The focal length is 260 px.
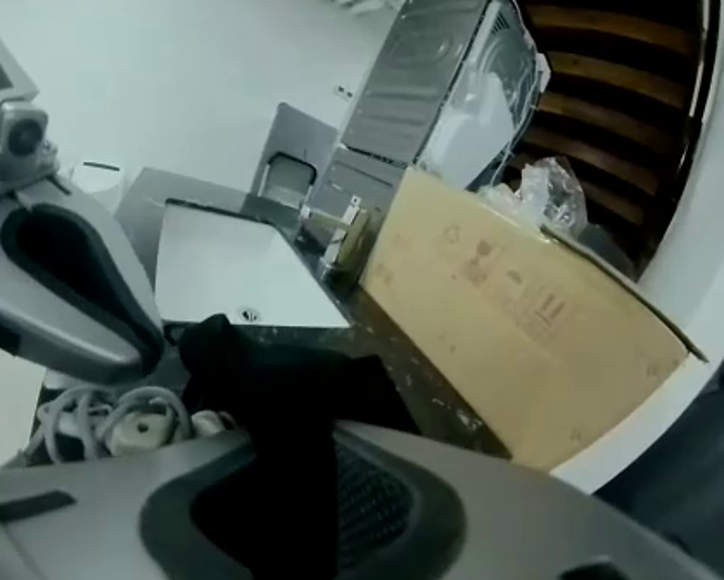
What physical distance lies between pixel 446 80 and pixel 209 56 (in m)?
1.952

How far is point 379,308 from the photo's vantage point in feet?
1.782

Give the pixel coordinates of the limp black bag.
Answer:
(265, 377)

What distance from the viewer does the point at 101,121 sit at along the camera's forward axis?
1148mm

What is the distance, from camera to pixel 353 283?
58.6 cm

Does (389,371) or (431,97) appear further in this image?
(431,97)

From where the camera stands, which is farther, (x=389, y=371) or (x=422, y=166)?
(x=422, y=166)

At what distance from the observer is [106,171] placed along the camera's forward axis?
1.300 metres

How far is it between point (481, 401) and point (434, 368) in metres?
0.092

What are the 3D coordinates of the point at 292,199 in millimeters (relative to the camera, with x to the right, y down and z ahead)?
(-661, -904, 2416)

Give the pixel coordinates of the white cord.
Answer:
(109, 416)

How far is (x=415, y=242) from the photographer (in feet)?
1.575

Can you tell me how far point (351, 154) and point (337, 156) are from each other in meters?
0.097

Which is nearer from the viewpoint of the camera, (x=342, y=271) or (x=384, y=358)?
(x=384, y=358)

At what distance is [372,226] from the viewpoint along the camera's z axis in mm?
583

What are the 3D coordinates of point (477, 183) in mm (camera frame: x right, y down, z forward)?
(468, -413, 982)

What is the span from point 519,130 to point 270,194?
6.657ft

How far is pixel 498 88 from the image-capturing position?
76.7 cm

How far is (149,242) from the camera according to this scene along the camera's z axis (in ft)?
1.018
